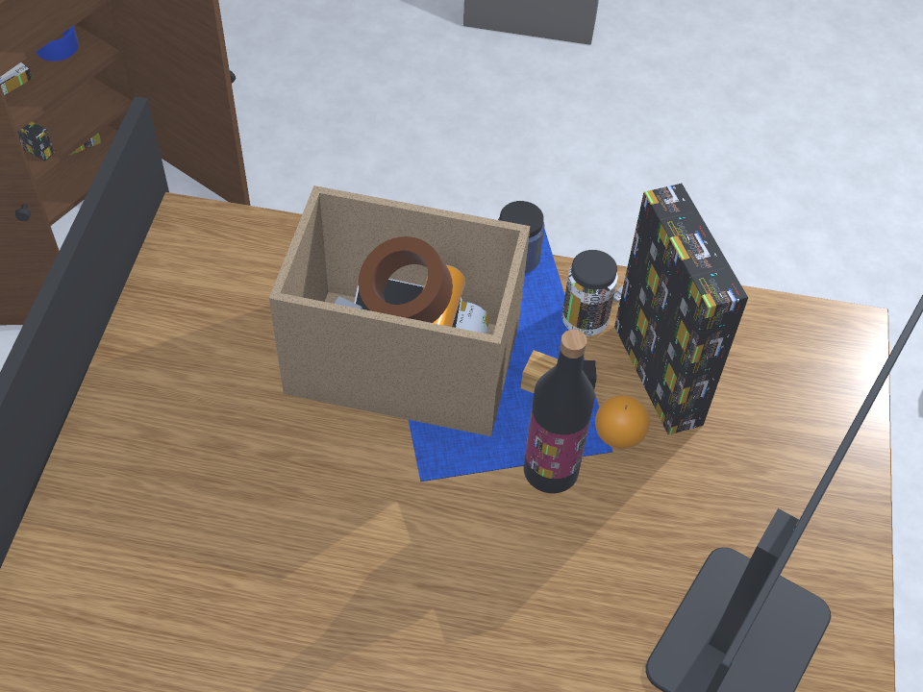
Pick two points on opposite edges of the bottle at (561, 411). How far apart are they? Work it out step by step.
Actual size: about 7.4 cm
Opposite edges: (532, 405), (590, 417)
Size in the image = sqrt((590 - 532)^2 + (417 - 405)^2) = 59 px
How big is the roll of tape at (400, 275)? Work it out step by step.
Actual size: about 12.2 cm
Opposite edges: (362, 268), (452, 286)
Size in the image = sqrt((452 - 362)^2 + (286 - 268)^2) = 92 px
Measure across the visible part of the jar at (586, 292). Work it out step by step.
Actual size: about 6.6 cm
Opposite edges: (566, 288), (612, 297)
Size in the image = sqrt((612 - 566)^2 + (297 - 288)^2) = 47 px
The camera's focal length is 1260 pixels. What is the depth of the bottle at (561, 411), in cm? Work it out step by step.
Distance = focal length * actual size / size in the image = 1260 * 7.4 / 59 = 158.0 cm
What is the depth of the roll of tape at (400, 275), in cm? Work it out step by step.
Distance = focal length * actual size / size in the image = 1260 * 12.2 / 92 = 167.1 cm
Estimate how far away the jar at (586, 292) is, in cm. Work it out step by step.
Distance = focal length * actual size / size in the image = 1260 * 6.6 / 47 = 176.9 cm
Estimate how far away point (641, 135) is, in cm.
305.2
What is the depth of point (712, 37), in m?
3.267
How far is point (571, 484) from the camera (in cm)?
169.7
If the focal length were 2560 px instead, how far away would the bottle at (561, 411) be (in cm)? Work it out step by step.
Distance = focal length * actual size / size in the image = 2560 * 7.4 / 59 = 321.1 cm
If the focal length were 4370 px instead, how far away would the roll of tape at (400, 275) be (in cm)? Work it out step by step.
Distance = focal length * actual size / size in the image = 4370 * 12.2 / 92 = 579.5 cm
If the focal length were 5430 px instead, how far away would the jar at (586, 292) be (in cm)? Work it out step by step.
Distance = focal length * actual size / size in the image = 5430 * 6.6 / 47 = 762.5 cm
